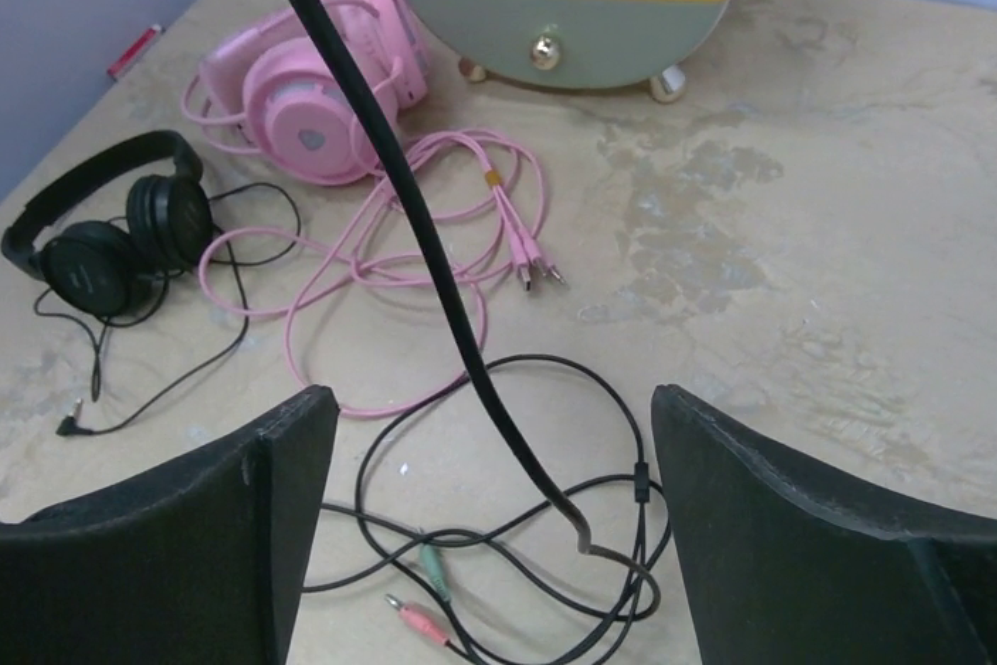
(1) How far does the hand need to go straight ahead to be even with the loose-cabled black headphones (m)? Roughly is fine.
Solution: 0.22
(2) Gripper needs to go left or right to reach the pink plug seen at x=419, y=621?
Solution: left
(3) By how much, and which way, is the pink ear cup seen at x=305, y=132 off to the side of the gripper (m)? Roughly is fine.
Solution: left by 0.13
(4) can u tell if the loose-cabled black headphones is left or right of gripper
Solution: left
(5) Looking at this photo, what's the depth of the pink plug seen at x=419, y=621 (m)? Roughly is fine.
Solution: 0.33
(6) By how much should the gripper move forward to bring its tips level with the pink ear cup seen at x=305, y=132 (m)? Roughly is fine.
Solution: 0.29
